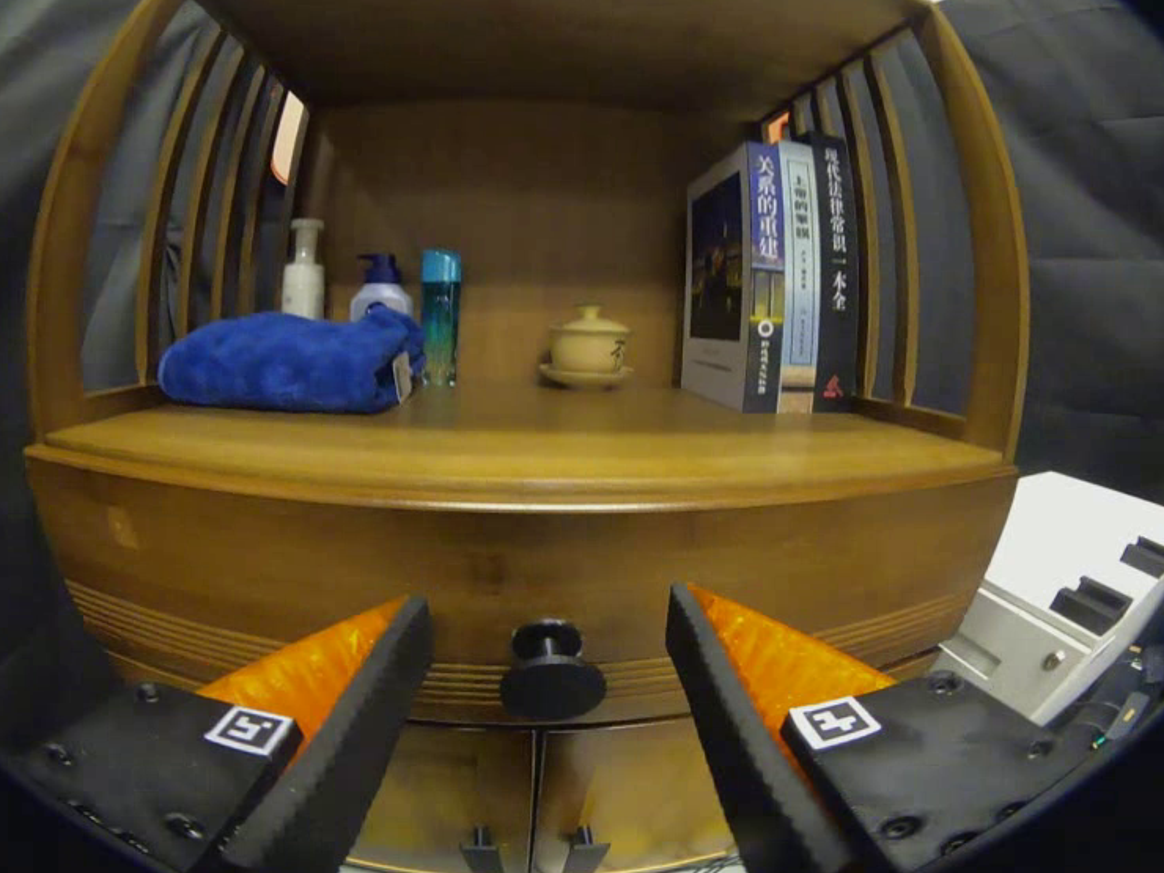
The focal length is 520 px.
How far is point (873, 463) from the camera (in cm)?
23.7
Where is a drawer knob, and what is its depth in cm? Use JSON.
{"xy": [551, 667], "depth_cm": 17.7}
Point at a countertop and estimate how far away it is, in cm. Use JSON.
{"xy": [538, 449], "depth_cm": 26.7}
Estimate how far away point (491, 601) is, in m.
0.212
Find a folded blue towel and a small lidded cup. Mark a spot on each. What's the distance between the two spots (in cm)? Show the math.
Folded blue towel: pixel (288, 364), depth ≈ 31.5 cm
Small lidded cup: pixel (587, 346), depth ≈ 47.9 cm
Gap across the image ≈ 21.3 cm
Depth gap = 47.9 - 31.5 = 16.4 cm
Total distance = √(gap across the image² + depth gap²) = √(21.3² + 16.4²) = 26.9 cm
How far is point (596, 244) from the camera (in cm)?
57.2
